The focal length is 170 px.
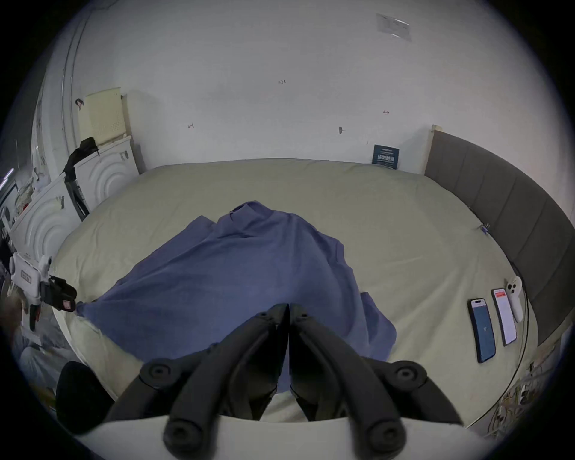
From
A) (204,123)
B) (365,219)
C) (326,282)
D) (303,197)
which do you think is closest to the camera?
(326,282)

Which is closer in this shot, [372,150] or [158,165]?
[372,150]

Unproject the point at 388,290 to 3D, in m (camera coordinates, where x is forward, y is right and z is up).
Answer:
(0.265, 0.186, -0.111)

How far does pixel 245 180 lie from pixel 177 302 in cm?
53.8

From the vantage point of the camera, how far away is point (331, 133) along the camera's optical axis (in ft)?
2.85

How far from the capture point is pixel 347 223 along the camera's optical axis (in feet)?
1.38

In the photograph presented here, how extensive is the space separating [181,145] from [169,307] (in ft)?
4.00

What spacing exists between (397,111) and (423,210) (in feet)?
2.30

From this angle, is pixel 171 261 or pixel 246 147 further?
pixel 246 147

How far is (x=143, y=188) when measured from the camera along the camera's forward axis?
2.366ft

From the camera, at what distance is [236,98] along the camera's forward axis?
2.572 feet

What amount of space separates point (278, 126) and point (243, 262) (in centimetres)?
88.4

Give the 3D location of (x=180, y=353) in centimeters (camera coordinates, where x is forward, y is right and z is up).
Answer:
(17.5, -15.9, -18.2)

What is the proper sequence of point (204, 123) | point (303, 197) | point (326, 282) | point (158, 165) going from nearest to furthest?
point (326, 282), point (303, 197), point (204, 123), point (158, 165)

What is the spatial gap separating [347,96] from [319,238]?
0.89 m

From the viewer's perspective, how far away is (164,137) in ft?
3.12

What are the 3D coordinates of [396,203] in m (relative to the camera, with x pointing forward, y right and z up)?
(0.501, 0.374, 0.093)

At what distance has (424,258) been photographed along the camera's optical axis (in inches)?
12.30

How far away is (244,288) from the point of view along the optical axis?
0.27 m

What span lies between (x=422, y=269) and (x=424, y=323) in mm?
130

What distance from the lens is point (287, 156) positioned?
0.99 m

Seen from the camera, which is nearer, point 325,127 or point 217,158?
point 325,127

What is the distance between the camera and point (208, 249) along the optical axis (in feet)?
1.08
